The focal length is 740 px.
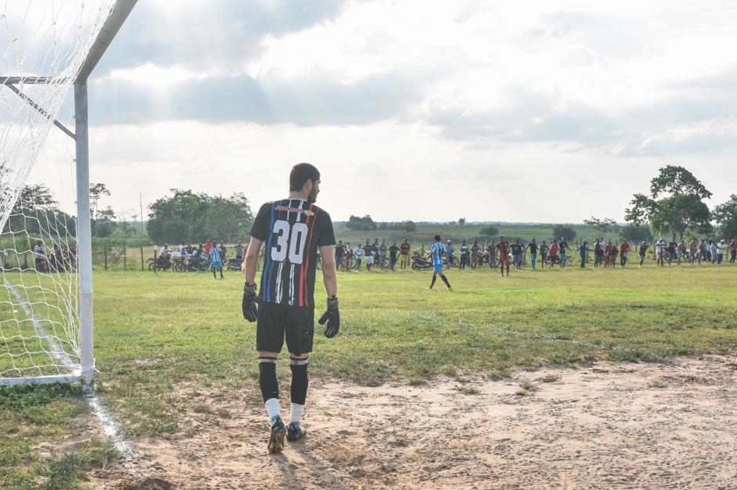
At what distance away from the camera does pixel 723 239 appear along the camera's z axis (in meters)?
83.2

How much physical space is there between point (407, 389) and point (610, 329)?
577 cm

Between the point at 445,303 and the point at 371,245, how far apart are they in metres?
25.5

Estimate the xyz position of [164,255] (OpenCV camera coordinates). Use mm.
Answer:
(-10898, 551, 38841)

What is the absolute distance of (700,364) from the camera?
902 cm

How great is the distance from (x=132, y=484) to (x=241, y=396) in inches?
99.7

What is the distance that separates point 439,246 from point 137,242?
33.5m

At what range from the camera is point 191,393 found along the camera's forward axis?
22.6 feet

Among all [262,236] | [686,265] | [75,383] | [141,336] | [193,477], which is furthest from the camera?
[686,265]

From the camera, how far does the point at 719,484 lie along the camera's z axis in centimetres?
470

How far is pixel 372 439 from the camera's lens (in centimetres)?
556

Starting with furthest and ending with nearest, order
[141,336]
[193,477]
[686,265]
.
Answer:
1. [686,265]
2. [141,336]
3. [193,477]

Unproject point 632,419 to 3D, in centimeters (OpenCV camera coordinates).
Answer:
(214, 144, 629)

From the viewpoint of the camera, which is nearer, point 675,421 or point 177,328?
point 675,421

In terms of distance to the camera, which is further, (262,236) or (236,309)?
(236,309)

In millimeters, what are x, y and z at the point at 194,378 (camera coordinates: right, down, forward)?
(-1831, 1405, 7620)

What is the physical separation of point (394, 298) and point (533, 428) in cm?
1268

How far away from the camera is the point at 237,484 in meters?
4.48

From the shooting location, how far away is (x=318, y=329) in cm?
1173

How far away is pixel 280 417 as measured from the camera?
17.1 ft

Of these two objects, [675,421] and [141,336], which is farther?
[141,336]

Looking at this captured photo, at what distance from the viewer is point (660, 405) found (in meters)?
6.83

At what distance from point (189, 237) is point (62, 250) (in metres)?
60.0
